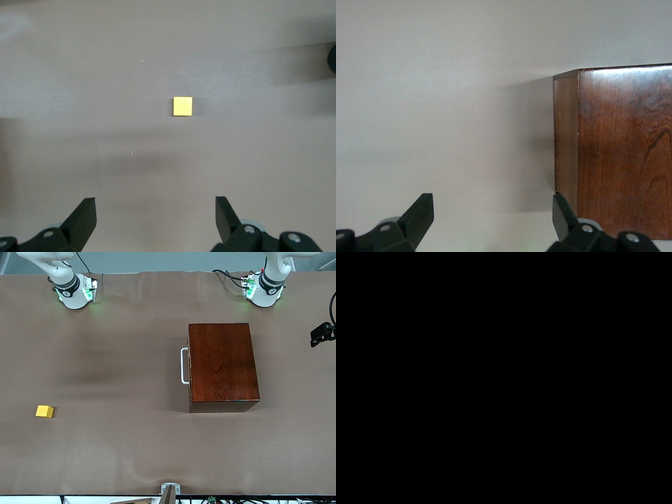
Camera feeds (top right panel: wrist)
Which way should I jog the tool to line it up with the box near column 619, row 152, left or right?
right
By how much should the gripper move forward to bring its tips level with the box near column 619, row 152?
approximately 0.206m
